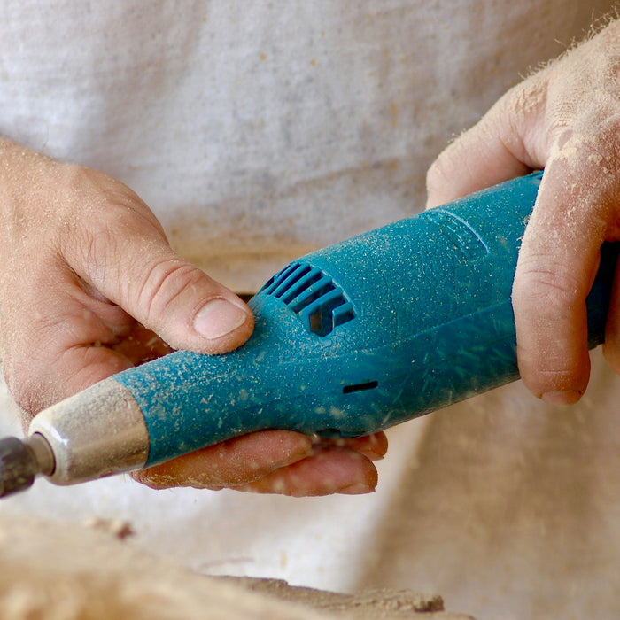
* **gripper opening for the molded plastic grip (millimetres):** 62
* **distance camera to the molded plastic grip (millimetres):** 354
